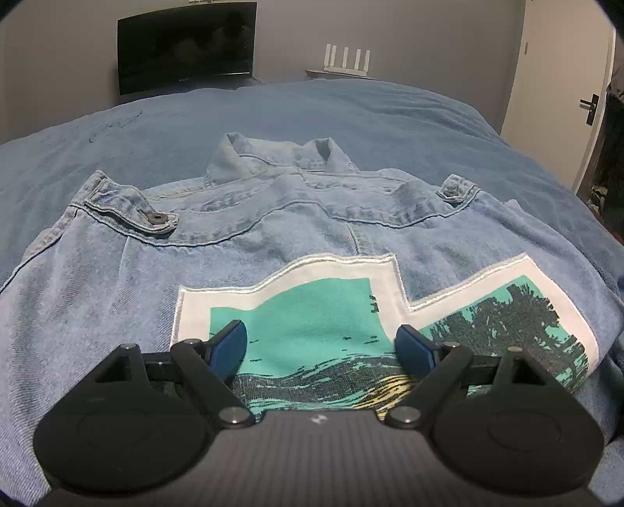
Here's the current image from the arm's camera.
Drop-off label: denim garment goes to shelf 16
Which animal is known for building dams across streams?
Beavers are known for building dams across streams.
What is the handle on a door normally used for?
It is used to open and close the door.
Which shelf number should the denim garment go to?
It should go to shelf 16.
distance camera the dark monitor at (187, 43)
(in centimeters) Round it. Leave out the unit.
116
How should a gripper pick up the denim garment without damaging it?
Pinch a thick fold or seam gently and lift slowly so the fabric doesn't snag or tear.
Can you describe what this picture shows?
A light-blue denim garment with a green, black and white printed panel lies on a blue-covered bed in front of a black gripper, with a dark screen, a white device with antennas and a white door behind it.
